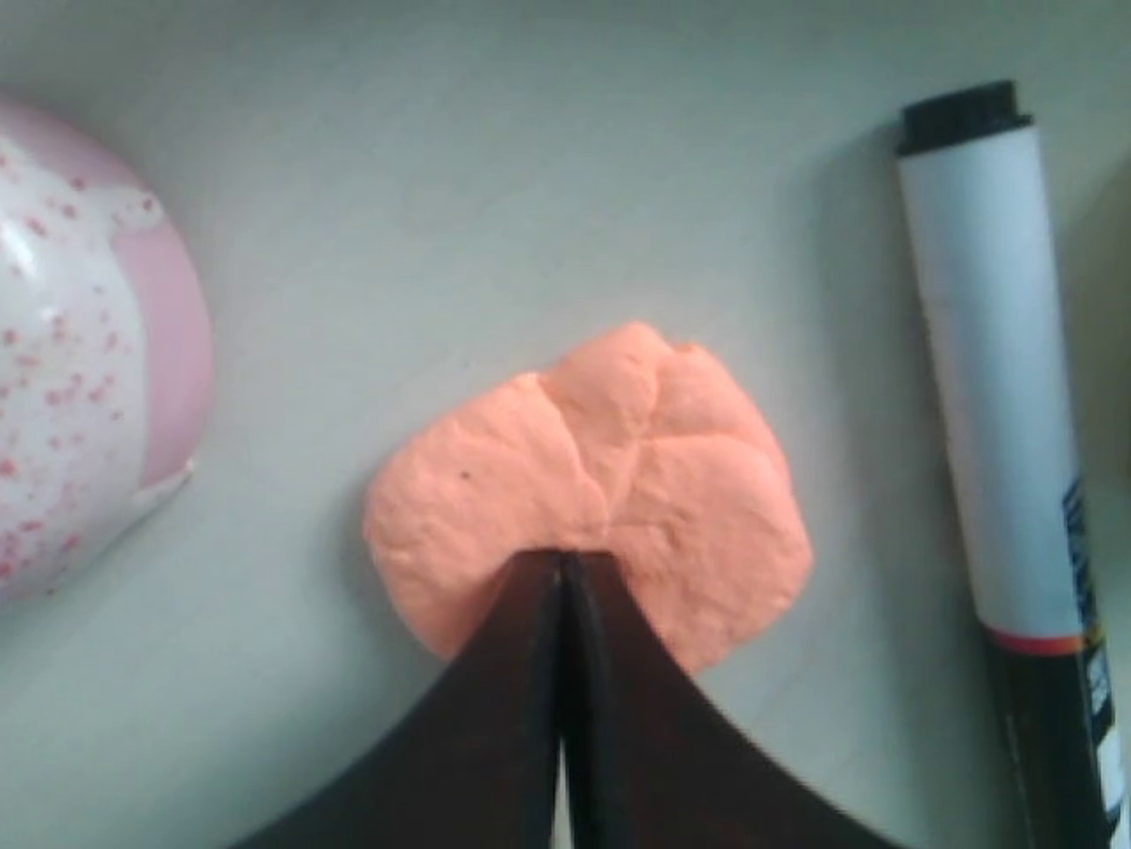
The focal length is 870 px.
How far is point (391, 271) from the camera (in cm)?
12.8
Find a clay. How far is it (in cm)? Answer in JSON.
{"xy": [633, 451], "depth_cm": 12.7}
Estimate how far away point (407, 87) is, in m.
0.121
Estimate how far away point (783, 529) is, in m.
0.126
